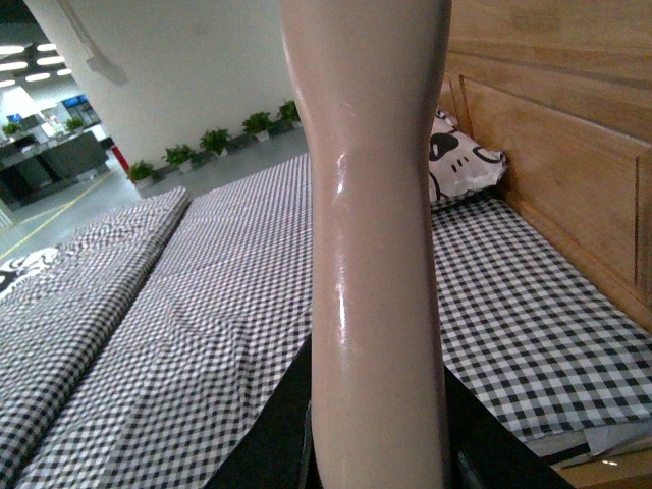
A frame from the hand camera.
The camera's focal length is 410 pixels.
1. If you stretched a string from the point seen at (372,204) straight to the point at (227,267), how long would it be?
About 1107 mm, straight-line.
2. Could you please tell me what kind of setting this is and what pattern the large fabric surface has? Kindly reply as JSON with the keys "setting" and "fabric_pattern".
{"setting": "indoors", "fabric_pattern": "checkered"}
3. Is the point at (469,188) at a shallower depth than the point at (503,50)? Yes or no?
no
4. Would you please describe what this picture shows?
A glossy, pinkish-beige elongated object fills the middle of the view in front of a black-and-white checked bed-like surface, with wooden panelling, a printed pillow and a row of potted plants behind it.
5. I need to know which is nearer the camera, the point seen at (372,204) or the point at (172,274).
The point seen at (372,204) is nearer.
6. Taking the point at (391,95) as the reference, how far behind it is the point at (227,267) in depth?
1062 mm.
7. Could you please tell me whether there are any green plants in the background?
Yes, there are green potted plants in the background.
